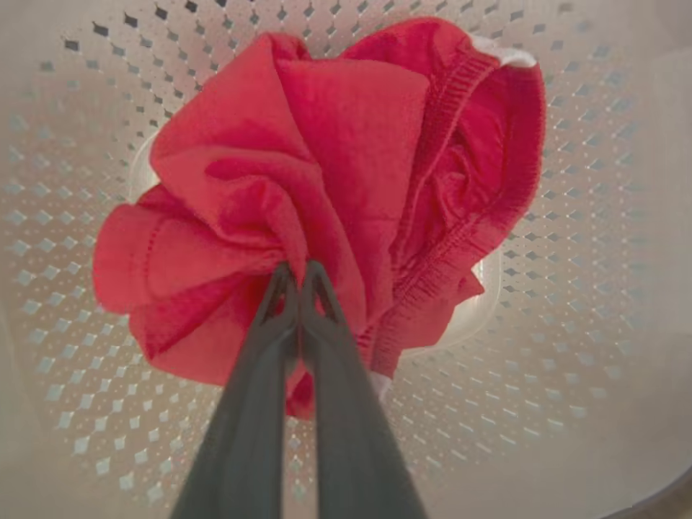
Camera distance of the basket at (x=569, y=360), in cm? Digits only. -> 22.1
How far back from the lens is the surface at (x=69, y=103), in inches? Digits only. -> 5.4
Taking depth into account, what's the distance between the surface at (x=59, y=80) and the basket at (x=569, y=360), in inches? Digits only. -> 11.6
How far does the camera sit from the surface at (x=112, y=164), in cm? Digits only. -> 17.3
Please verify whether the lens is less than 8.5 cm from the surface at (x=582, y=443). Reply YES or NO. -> NO.
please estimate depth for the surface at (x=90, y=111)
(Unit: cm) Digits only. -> 14.8
